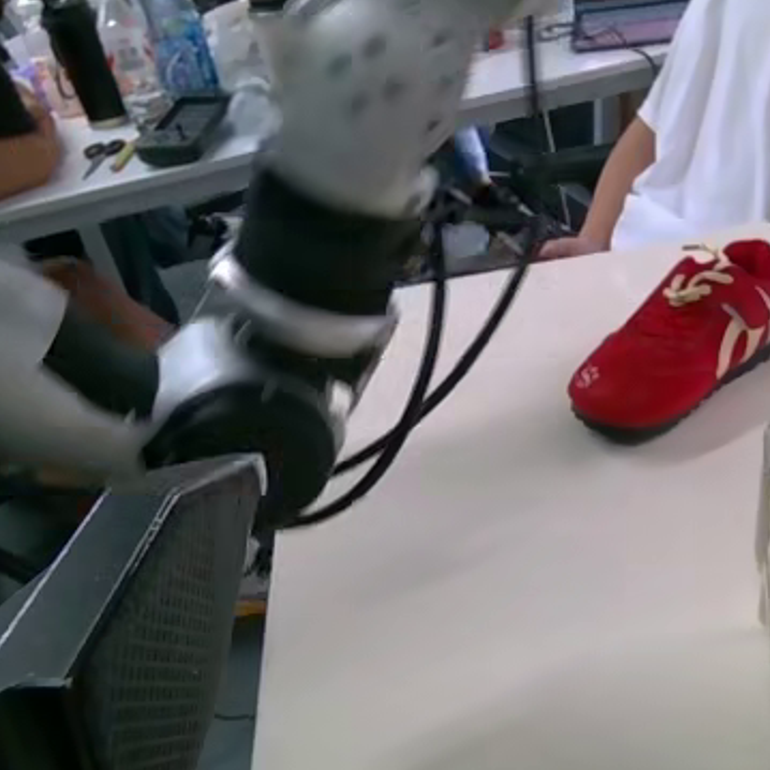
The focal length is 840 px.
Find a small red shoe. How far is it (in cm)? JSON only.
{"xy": [711, 322], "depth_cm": 48.1}
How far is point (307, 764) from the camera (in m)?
0.342
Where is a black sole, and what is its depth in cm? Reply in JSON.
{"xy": [629, 438], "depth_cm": 47.5}
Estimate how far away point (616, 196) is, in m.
1.097
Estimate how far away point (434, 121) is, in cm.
25.3
